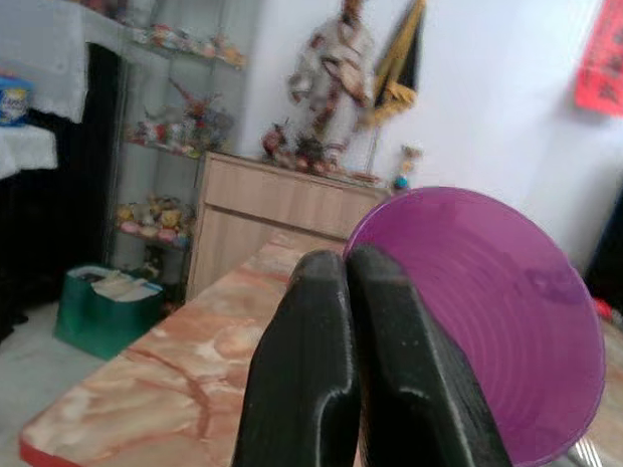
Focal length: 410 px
farther from lens, the spot at <309, 192> or the spot at <540, 287>: the spot at <309, 192>
depth at the spot at <445, 292>: 149 mm
sensor-to-spot at <587, 319> distance: 115 mm
which nearer the spot at <489, 252> or the spot at <186, 412>: the spot at <489, 252>
camera-to-spot at <540, 234> distance: 129 mm
